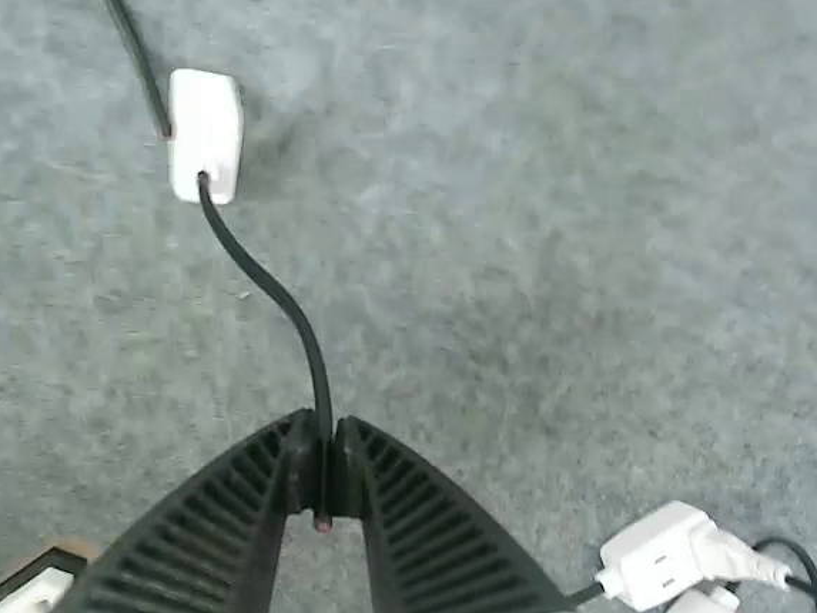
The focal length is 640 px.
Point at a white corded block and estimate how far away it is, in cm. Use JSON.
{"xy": [207, 114], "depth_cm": 22.7}
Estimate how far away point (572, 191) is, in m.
0.290
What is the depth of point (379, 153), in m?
0.266
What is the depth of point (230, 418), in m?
0.253
